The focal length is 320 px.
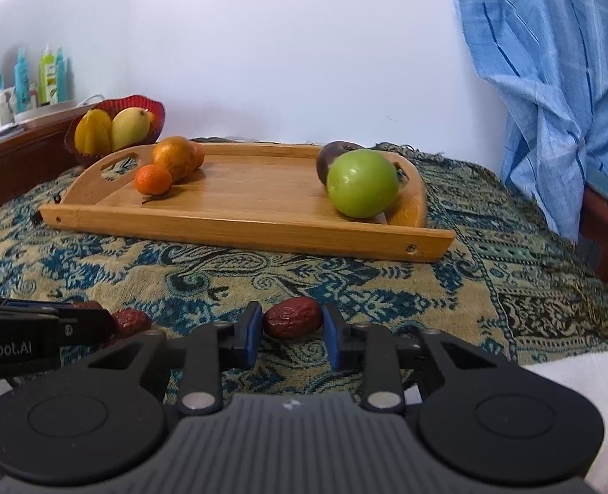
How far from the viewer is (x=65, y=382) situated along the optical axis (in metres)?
0.052

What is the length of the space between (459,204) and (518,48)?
0.462m

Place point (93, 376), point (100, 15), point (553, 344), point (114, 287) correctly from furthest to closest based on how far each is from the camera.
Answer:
point (100, 15)
point (114, 287)
point (553, 344)
point (93, 376)

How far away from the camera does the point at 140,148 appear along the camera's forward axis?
392 millimetres

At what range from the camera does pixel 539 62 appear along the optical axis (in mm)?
407

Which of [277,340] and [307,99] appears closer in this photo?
[277,340]

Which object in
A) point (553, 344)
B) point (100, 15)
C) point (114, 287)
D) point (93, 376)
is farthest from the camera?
point (100, 15)

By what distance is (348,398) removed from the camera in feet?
0.195

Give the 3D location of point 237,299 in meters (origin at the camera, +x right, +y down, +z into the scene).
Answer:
(-0.040, 0.032, 0.190)

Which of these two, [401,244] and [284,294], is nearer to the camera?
[284,294]

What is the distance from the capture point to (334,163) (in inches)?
10.07

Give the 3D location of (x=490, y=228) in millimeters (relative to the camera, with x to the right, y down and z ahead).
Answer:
(191, -17, 287)

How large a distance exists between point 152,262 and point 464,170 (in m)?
0.484

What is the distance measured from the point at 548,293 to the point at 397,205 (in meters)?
0.155

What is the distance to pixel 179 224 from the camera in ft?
0.752

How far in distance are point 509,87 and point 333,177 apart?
17.52 inches

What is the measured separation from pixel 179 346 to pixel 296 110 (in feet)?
2.196

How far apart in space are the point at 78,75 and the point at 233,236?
0.887 metres

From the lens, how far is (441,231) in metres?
0.213

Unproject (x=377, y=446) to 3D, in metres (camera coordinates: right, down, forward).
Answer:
(0.013, 0.034, 0.045)

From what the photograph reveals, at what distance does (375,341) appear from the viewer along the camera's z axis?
8.8cm

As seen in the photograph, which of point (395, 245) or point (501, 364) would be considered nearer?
point (501, 364)

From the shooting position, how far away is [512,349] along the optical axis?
152 millimetres
